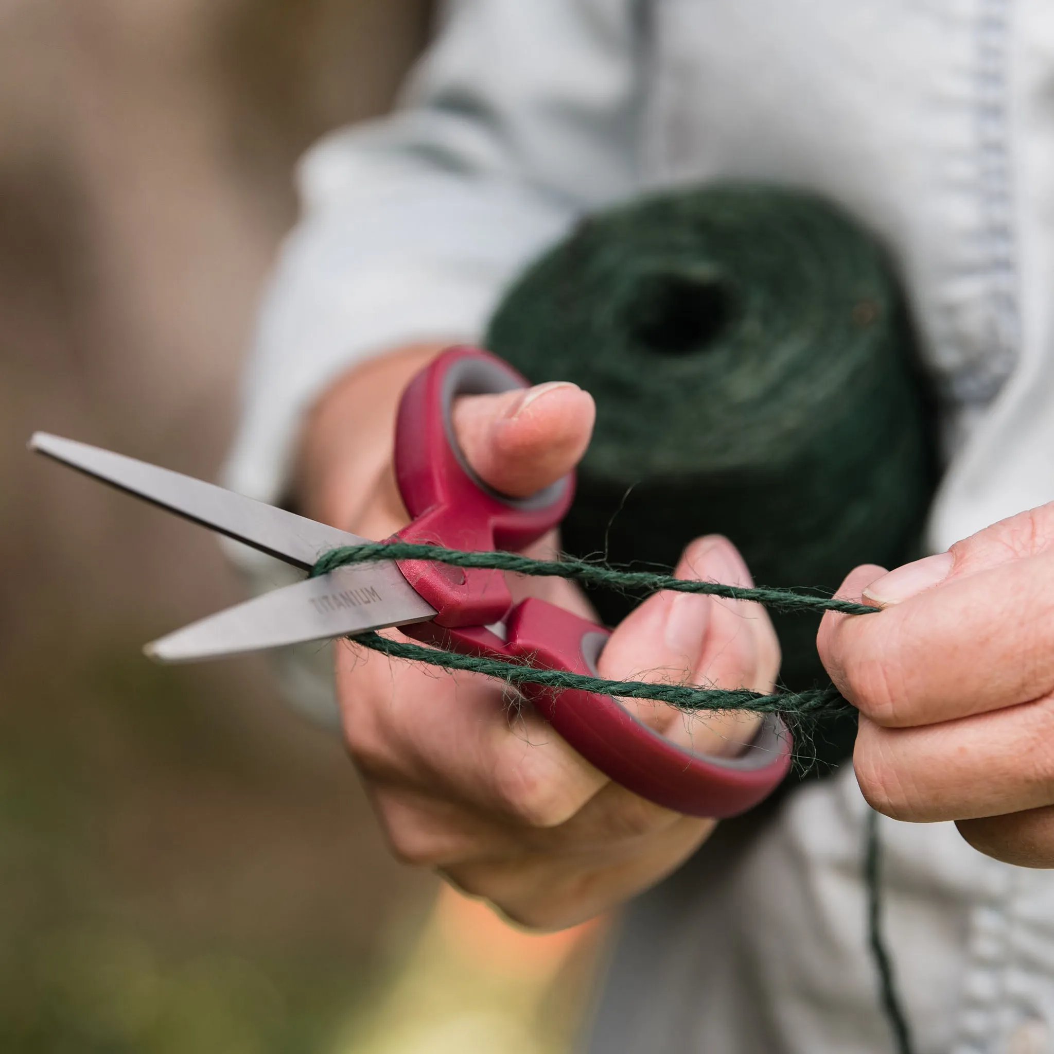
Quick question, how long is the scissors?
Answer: 14.9cm
